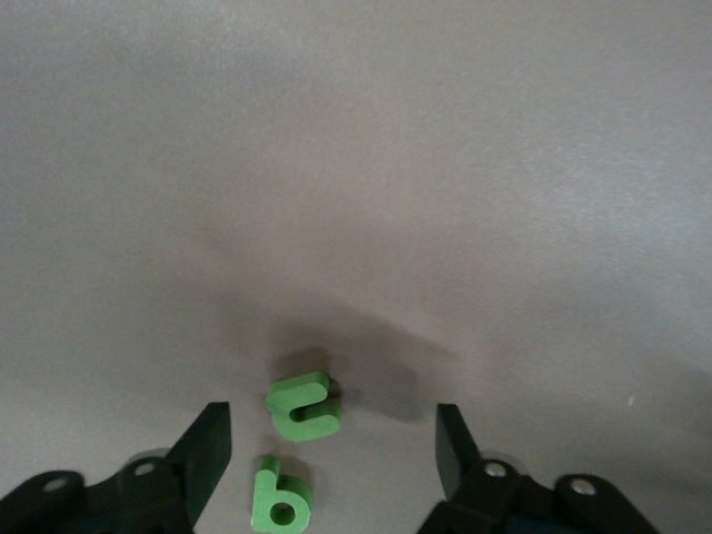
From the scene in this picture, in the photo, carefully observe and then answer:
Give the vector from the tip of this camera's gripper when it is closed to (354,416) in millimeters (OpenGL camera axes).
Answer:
(8, 5, -4)

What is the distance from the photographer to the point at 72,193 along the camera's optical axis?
0.482 feet

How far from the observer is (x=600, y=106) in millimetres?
134

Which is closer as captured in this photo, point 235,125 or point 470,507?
point 470,507

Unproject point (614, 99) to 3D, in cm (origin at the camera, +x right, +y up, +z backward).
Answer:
(8.0, 5.4, -13.4)

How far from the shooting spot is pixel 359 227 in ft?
0.484

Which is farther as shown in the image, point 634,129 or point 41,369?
point 41,369

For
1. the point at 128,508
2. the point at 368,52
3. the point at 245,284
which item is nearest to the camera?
the point at 128,508

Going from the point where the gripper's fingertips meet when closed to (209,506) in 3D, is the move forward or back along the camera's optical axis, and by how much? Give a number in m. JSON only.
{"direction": "forward", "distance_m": 0.020}

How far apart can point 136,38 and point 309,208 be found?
0.244 ft

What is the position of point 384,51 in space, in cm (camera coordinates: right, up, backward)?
(0.8, 6.8, -13.2)

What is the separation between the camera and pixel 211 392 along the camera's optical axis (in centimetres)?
16.8

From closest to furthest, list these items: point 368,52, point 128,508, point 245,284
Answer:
point 128,508 < point 368,52 < point 245,284

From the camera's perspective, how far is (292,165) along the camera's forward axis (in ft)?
0.467

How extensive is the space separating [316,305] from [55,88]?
11.0 cm

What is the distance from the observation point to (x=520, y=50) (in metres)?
0.131

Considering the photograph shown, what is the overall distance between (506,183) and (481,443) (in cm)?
10.2

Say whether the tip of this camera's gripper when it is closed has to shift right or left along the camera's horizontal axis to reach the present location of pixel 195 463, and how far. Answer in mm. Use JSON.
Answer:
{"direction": "left", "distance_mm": 37}

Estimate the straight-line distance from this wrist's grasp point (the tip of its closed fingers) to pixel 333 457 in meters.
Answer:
0.017

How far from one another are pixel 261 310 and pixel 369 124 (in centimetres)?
7.5

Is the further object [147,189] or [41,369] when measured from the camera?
[41,369]

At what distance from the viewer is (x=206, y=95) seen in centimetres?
13.7

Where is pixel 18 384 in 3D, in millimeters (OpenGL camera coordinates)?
(-135, -45, -169)

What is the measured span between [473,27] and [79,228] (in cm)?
14.7

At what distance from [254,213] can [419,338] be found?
0.243ft

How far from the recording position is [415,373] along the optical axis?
0.533 ft

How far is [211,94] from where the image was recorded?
0.137 m
